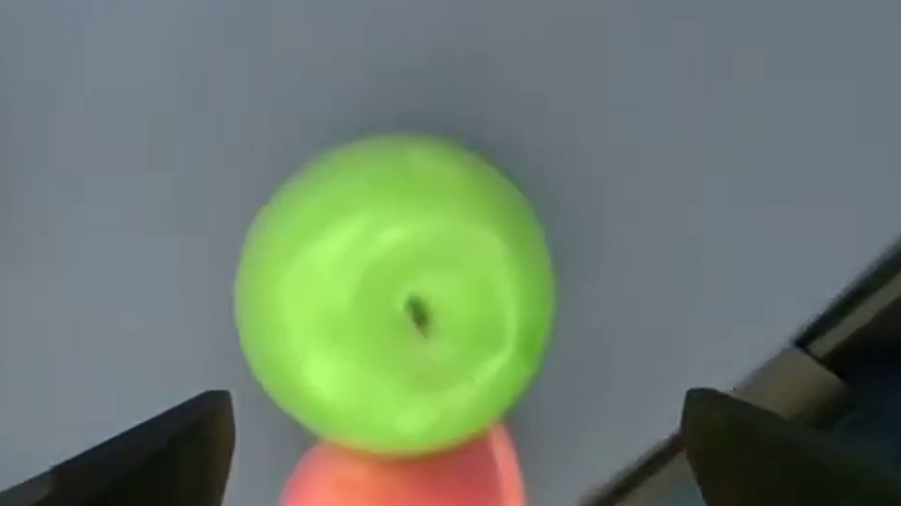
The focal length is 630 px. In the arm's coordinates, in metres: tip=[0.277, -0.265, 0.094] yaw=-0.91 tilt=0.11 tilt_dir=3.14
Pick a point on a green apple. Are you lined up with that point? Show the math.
Green apple: pixel (394, 290)
Where the gripper would land: (454, 339)
Gap right in the picture ≈ -0.013 m
Gap up in the picture ≈ 0.010 m
Picture right, in the arm's axes = (cos(yaw), sin(yaw)) = (cos(-0.91), sin(-0.91)) = (0.614, -0.790)
Picture up, in the arm's axes = (-sin(yaw), cos(yaw)) = (0.790, 0.614)
Move = gap right × picture right + gap up × picture up = -0.013 × (0.614, -0.790) + 0.010 × (0.790, 0.614) = (0.000, 0.016) m
New position = tip + move = (0.277, -0.265) + (0.000, 0.016) = (0.277, -0.249) m
Distance to move = √(0.000² + 0.016²) = 0.016 m
Lined up (within 0.02 m)? 0.016 < 0.02, so yes
